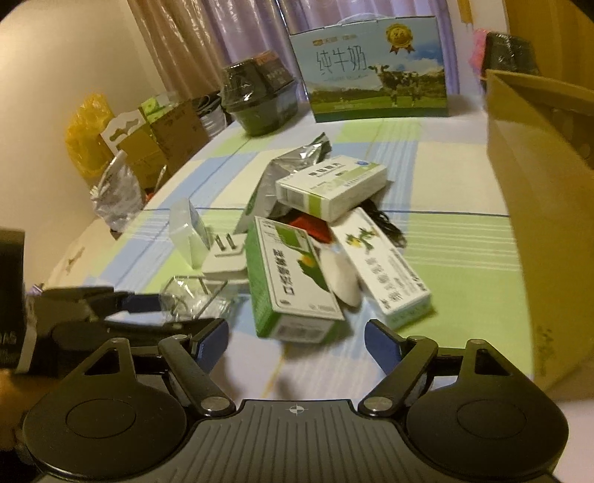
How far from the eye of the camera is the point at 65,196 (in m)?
1.219

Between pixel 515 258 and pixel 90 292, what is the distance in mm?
396

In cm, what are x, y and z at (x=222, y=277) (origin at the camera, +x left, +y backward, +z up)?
(7.2, -26.6, -2.1)

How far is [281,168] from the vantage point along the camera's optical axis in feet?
1.112

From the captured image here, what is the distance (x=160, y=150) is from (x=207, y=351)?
1.229m

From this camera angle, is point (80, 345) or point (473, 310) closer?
point (80, 345)

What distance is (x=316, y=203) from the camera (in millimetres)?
261

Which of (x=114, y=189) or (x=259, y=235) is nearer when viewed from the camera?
(x=259, y=235)

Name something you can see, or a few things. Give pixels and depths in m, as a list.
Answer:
- green box (293, 282): 0.202 m

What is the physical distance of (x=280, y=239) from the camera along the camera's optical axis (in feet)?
0.798

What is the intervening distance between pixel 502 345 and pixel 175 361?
211 mm

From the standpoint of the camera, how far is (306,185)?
0.902 ft

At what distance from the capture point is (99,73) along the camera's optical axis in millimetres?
1167

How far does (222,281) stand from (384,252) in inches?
6.07

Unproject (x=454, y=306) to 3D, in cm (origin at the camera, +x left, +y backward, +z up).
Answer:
(-12.8, -19.6, -4.0)

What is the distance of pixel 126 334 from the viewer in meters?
0.146

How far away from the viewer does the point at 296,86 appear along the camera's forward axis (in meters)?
0.572

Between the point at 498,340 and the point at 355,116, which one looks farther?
the point at 355,116
